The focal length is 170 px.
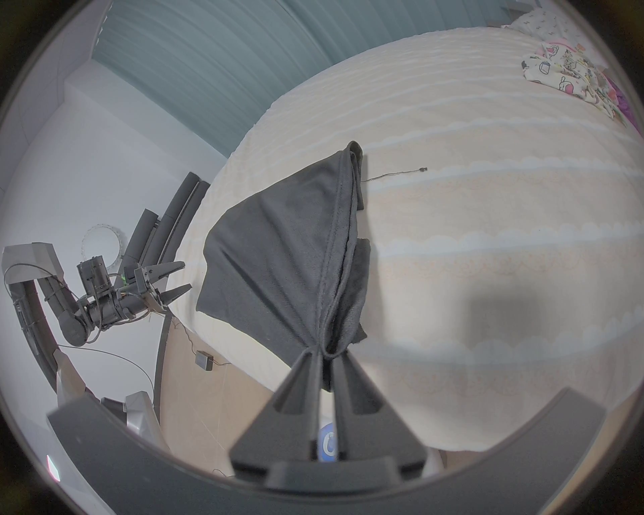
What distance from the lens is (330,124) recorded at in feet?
0.961

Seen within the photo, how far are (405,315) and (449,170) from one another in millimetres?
138

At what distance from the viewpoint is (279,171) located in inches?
12.32

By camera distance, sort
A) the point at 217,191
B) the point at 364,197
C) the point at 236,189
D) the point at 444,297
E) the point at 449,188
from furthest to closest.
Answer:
the point at 217,191
the point at 236,189
the point at 364,197
the point at 449,188
the point at 444,297

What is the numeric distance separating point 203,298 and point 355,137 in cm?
35.9

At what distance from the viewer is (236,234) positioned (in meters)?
0.246

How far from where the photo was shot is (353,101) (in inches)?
11.52

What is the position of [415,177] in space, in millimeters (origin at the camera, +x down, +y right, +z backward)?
(-78, 91, -148)

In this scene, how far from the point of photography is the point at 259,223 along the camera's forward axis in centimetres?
22.3

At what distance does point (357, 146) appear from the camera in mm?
191

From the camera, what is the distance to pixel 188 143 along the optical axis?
148.9 cm

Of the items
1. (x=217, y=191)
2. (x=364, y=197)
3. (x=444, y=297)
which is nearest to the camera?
(x=444, y=297)

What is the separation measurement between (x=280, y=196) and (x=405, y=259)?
0.558 ft

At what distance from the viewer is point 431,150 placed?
0.148 meters

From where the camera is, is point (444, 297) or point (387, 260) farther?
point (387, 260)

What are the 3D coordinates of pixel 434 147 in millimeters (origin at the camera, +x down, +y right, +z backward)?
(-119, 121, -148)

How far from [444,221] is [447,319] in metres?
0.075

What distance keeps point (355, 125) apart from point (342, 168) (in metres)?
0.152

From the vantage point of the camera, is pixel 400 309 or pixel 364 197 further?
pixel 364 197

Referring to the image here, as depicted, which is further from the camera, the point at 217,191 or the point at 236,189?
the point at 217,191

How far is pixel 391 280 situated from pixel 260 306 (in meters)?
0.127

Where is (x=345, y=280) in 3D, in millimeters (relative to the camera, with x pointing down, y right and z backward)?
(16, 17, -122)

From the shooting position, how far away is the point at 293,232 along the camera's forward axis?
181mm
